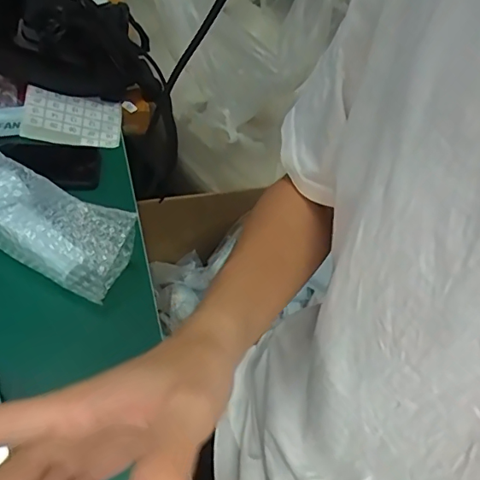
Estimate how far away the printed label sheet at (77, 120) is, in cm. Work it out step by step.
Edge pixels: (23, 111), (121, 129)
True size: about 13.5 cm
Size in pixels = sqrt((121 - 23)^2 + (129 - 111)^2) = 100 px
Focal length: about 490 px
Distance from the camera = focal length * true size / size in pixels = 490 * 13.5 / 100 = 66.2 cm
